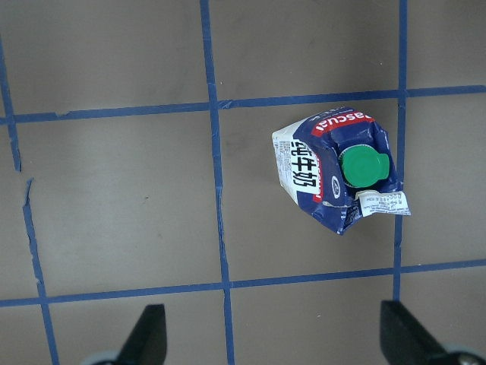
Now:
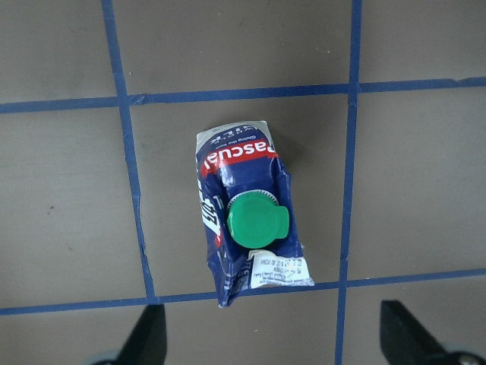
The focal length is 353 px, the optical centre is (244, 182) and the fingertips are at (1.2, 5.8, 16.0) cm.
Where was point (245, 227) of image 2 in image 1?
[356, 170]
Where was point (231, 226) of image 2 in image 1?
[345, 170]
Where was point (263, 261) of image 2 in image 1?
[369, 199]
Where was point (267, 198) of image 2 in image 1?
[370, 150]
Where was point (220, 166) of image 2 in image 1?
[330, 129]
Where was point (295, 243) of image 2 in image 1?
[395, 181]
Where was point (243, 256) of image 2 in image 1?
[351, 197]
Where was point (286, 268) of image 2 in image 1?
[389, 201]
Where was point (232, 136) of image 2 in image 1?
[332, 112]
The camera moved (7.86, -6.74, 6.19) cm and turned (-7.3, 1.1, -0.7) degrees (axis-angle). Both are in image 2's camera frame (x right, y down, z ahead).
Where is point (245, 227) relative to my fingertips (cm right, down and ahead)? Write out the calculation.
Match in image 1: (356, 170)
Lens distortion: small
Without the rotation = (356, 170) rotated by (7.3, -1.1, 0.7) degrees = (350, 126)
Parallax in x = 350 - 245 = 105 px
Pixels from centre = 350 - 244 = 106 px
Depth = (focal length * move right - pixels from centre * move ahead) / parallax = (353 * 7.86 - 106 * 6.19) / 105 = (2774.58 - 656.14) / 105 = 2118.44 / 105 = 20.2 cm
Right of the camera = (x - centre x) * depth / focal length = (245 - 244) * 20.2 / 353 = 0.1 cm
Down from the camera = (y - centre y) * depth / focal length = (227 - 182) * 20.2 / 353 = 2.6 cm
From the fingertips = (right, down, depth) - fingertips = (0.1, 2.6, 20.2) - (1.2, 5.8, 16.0) = (-1.1, -3.2, 4.2) cm
Would closing now pinch that exact spot? no
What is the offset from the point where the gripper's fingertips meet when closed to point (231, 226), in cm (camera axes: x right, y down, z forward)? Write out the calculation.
Match in image 1: (345, 170)
Lens distortion: small
Without the rotation = (345, 170) rotated by (7.3, -1.1, 0.7) degrees = (339, 126)
Parallax in x = 339 - 231 = 108 px
Pixels from centre = 339 - 244 = 95 px
Depth = (focal length * move right - pixels from centre * move ahead) / parallax = (353 * 7.86 - 95 * 6.19) / 108 = (2774.58 - 588.05) / 108 = 2186.53 / 108 = 20.2 cm
Right of the camera = (x - centre x) * depth / focal length = (231 - 244) * 20.2 / 353 = -0.7 cm
Down from the camera = (y - centre y) * depth / focal length = (226 - 182) * 20.2 / 353 = 2.5 cm
From the fingertips = (right, down, depth) - fingertips = (-0.7, 2.5, 20.2) - (1.2, 5.8, 16.0) = (-1.9, -3.3, 4.2) cm
Would closing now pinch that exact spot? no
